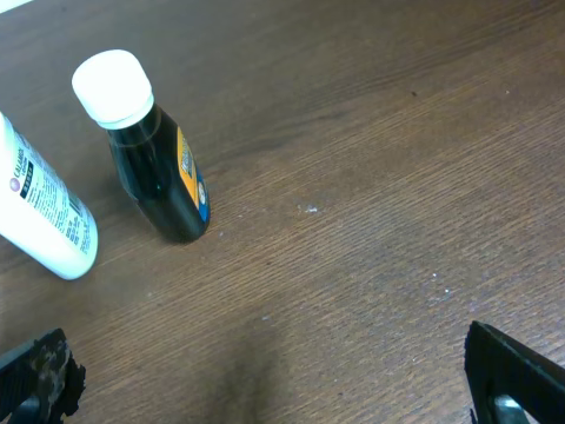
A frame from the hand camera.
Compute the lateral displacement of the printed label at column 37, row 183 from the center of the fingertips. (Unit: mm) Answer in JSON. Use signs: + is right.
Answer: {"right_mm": -108}
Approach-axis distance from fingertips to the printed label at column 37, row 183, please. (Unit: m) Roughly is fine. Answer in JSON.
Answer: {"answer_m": 0.11}
